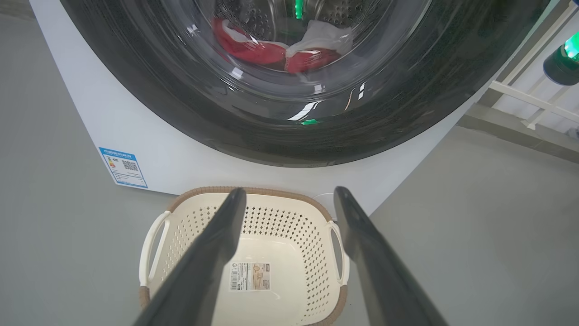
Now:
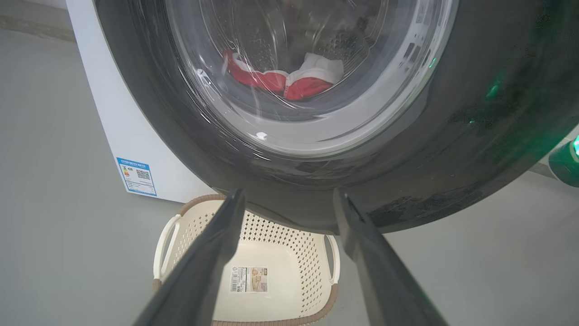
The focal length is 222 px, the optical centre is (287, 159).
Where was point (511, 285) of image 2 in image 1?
[526, 275]
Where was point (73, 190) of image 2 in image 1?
[58, 184]
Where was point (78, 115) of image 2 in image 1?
[63, 102]
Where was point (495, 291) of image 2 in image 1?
[509, 282]
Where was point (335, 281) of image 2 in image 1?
[344, 283]
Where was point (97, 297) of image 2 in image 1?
[86, 299]
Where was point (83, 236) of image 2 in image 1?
[69, 233]
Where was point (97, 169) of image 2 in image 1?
[84, 159]
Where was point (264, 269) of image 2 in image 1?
[266, 264]
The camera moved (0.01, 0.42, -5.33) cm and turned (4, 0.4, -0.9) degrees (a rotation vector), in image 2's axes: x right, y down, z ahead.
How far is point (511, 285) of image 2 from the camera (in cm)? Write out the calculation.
Match in image 1: (526, 275)
Lens distortion: too large to triangulate
Depth by eye: about 63.4 cm
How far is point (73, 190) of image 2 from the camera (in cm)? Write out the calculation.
Match in image 1: (58, 184)
Lens distortion: too large to triangulate
Depth by eye: about 54.4 cm
